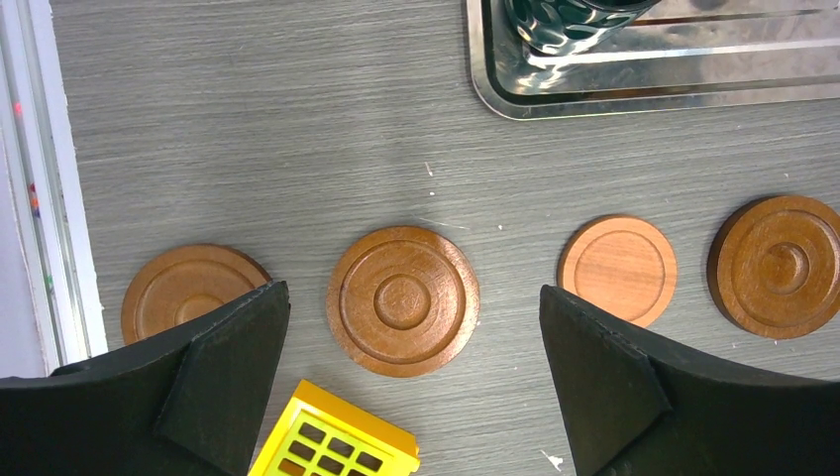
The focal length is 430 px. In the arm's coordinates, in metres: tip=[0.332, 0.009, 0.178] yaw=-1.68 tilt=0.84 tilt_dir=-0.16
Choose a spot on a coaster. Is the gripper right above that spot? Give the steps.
Coaster: pixel (403, 283)
Spot straight below the gripper: (404, 259)
Gap right in the image ≈ 0.000 m
Gap up in the image ≈ -0.018 m
Image right, in the arm's axes = (cos(yaw), sin(yaw)) = (cos(-1.68), sin(-1.68)) = (-0.109, -0.994)
Image up, in the arm's axes = (-sin(yaw), cos(yaw)) = (0.994, -0.109)
Move = gap right * image right + gap up * image up = 0.000 * (-0.109, -0.994) + (-0.018) * (0.994, -0.109) = (-0.018, 0.002) m
Goal = tip + move = (0.332, 0.009) + (-0.018, 0.002) = (0.314, 0.011) m
Length of the move = sqrt((-0.018)^2 + 0.002^2) = 0.018 m
Lined up (within 0.02 m)? 0.018 < 0.02, so yes
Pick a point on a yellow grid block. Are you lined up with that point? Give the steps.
Yellow grid block: pixel (331, 440)
Spot straight below the gripper: (404, 259)
Gap right in the image ≈ -0.049 m
Gap up in the image ≈ -0.122 m
Image right, in the arm's axes = (cos(yaw), sin(yaw)) = (cos(-1.68), sin(-1.68)) = (-0.109, -0.994)
Image up, in the arm's axes = (-sin(yaw), cos(yaw)) = (0.994, -0.109)
Move = gap right * image right + gap up * image up = -0.049 * (-0.109, -0.994) + (-0.122) * (0.994, -0.109) = (-0.116, 0.062) m
Goal = tip + move = (0.332, 0.009) + (-0.116, 0.062) = (0.216, 0.071) m
Length of the move = sqrt((-0.116)^2 + 0.062^2) = 0.132 m
Lined up (within 0.02 m)? 0.132 >= 0.02, so no
